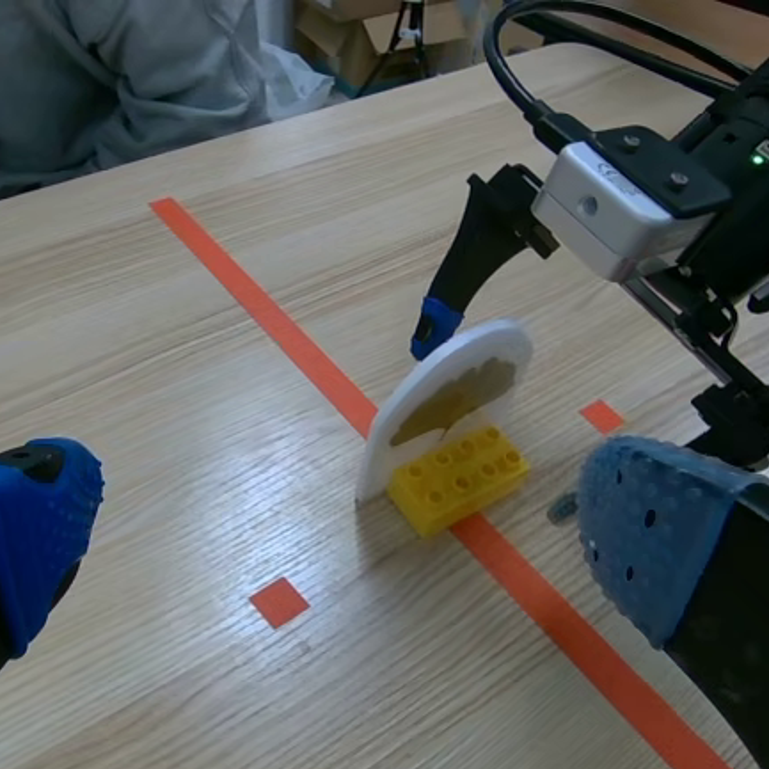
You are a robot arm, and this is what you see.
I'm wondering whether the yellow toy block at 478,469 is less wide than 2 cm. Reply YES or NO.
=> NO
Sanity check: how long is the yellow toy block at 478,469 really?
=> around 6.5 cm
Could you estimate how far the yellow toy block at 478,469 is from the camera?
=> around 33.8 cm
